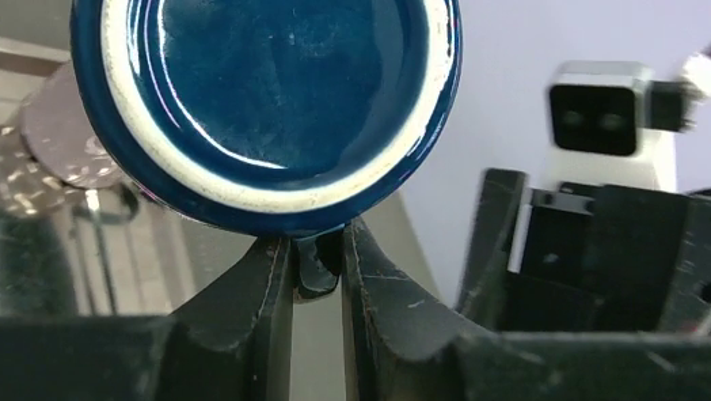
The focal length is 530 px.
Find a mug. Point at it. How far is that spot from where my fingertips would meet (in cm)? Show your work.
Where the fingertips would meet: at (317, 227), depth ≈ 14.9 cm
Mug: at (266, 18), depth ≈ 10.9 cm
Ahead = object depth - fingertip depth = 10.9 - 14.9 = -4.0 cm
Right of the fingertips ≈ -1.1 cm
Down from the fingertips ≈ -4.8 cm
Total distance = sqrt(ahead^2 + right^2 + down^2) = sqrt((-4.0)^2 + (-1.1)^2 + (-4.8)^2) = 6.3 cm
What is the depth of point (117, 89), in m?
0.100
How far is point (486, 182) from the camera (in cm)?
27.5
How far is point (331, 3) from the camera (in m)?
0.110
